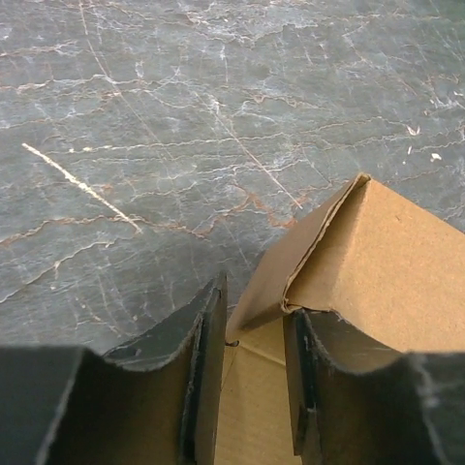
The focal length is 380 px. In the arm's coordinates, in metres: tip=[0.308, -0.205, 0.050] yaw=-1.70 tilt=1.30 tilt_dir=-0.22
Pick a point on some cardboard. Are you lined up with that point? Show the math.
Cardboard: at (371, 259)
Going straight down, the gripper lands at: (253, 283)
Gap right in the image ≈ 0.019 m
Gap up in the image ≈ -0.006 m, after correcting for the viewing angle (in raw pixels, the point is above the landing spot)
Image right, in the arm's axes = (cos(yaw), sin(yaw)) = (cos(-1.70), sin(-1.70)) = (-0.129, -0.992)
Image up, in the arm's axes = (-sin(yaw), cos(yaw)) = (0.992, -0.129)
Move = gap right × image right + gap up × image up = 0.019 × (-0.129, -0.992) + (-0.006) × (0.992, -0.129) = (-0.008, -0.018) m
Goal = tip + move = (0.308, -0.205) + (-0.008, -0.018) = (0.300, -0.223) m
Distance to move = √((-0.008)² + (-0.018)²) = 0.01970 m
Lined up (within 0.02 m)? 0.01970 < 0.02, so yes
